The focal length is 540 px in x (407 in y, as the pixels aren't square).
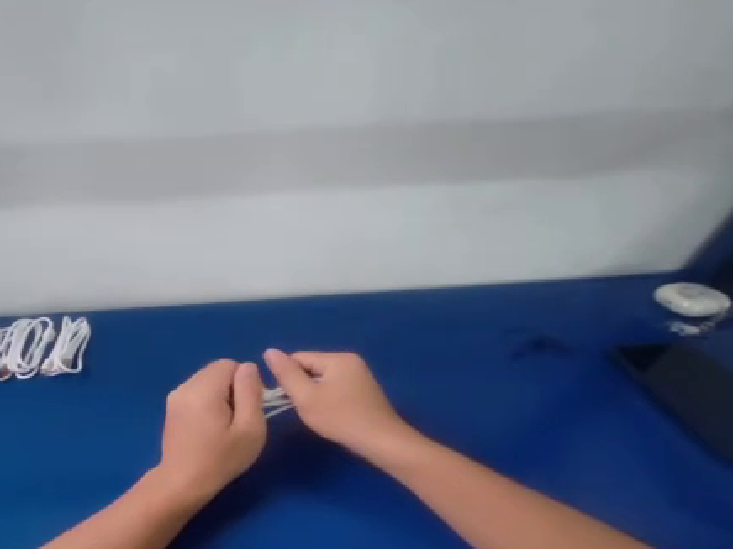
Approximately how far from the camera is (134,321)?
1.775 ft

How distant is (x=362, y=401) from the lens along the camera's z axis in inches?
14.49

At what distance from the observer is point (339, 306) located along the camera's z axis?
62.2cm

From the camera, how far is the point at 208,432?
1.032 ft

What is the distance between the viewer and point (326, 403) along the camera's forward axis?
0.359 m

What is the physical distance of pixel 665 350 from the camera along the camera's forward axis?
24.48 inches

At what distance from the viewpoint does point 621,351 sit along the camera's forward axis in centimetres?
61.5
